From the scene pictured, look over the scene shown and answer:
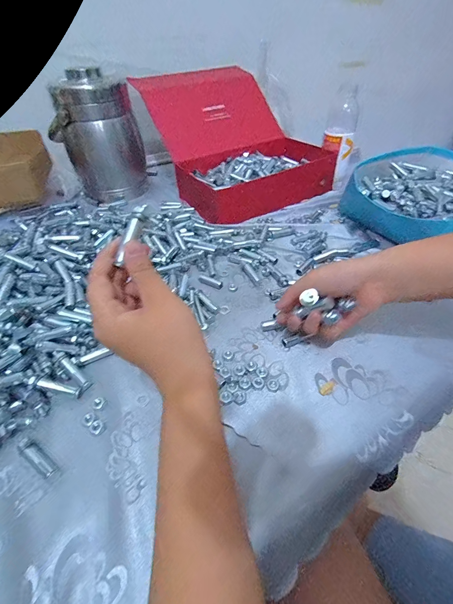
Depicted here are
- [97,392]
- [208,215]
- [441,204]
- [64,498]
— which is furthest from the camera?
[208,215]

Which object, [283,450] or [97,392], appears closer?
[283,450]

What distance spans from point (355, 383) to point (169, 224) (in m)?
0.406

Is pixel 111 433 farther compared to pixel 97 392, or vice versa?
pixel 97 392

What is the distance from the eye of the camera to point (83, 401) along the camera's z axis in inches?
12.18

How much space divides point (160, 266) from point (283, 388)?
260 mm

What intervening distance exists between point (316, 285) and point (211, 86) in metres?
0.639

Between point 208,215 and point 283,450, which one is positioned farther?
point 208,215

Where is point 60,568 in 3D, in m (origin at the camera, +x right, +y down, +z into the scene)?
(-0.121, 0.194, 0.214)

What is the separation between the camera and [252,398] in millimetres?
305

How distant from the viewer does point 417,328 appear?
1.189 ft

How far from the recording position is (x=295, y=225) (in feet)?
1.793

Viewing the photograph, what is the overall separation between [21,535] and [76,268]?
1.012 ft

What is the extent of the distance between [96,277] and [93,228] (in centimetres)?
32.7

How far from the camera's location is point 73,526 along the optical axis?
233 mm

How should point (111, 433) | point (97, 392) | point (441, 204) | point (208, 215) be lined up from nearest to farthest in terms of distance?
point (111, 433) → point (97, 392) → point (441, 204) → point (208, 215)

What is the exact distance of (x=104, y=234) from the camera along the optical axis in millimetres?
484

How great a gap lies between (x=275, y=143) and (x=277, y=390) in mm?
631

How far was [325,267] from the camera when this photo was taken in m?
0.303

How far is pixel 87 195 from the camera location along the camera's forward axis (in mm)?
681

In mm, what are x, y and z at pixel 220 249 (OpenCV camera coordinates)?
(-10, -88, 489)

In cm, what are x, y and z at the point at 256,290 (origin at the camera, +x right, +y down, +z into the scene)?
(4.4, -1.6, 42.9)

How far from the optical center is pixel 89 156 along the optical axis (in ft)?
2.022
